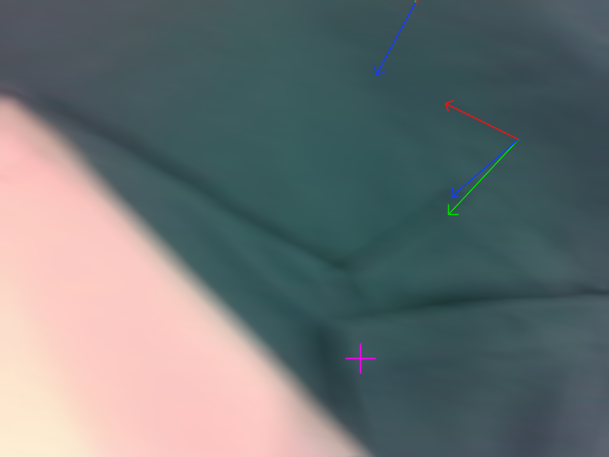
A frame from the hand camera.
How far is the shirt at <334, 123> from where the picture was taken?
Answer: About 28.3 cm
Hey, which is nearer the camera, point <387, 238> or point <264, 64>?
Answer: Point <387, 238>
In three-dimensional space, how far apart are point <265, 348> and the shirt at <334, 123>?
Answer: About 11.3 cm
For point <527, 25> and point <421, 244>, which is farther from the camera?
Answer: Point <527, 25>
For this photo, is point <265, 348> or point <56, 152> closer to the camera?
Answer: Point <265, 348>
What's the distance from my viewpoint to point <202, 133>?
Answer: About 28.3 cm
